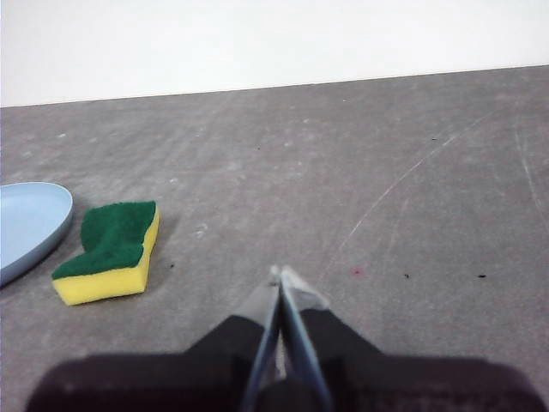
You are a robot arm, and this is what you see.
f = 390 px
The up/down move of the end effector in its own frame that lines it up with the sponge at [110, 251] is 7.6 cm down.
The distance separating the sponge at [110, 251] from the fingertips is 22.7 cm.
